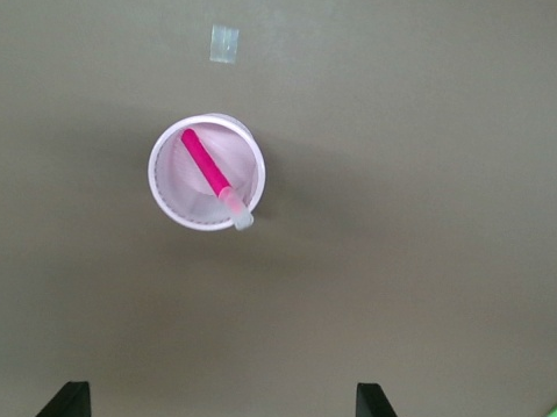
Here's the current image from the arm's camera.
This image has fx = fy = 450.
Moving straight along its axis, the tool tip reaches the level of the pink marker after 0.189 meters.
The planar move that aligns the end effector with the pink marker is 0.000 meters right and 0.052 meters up.
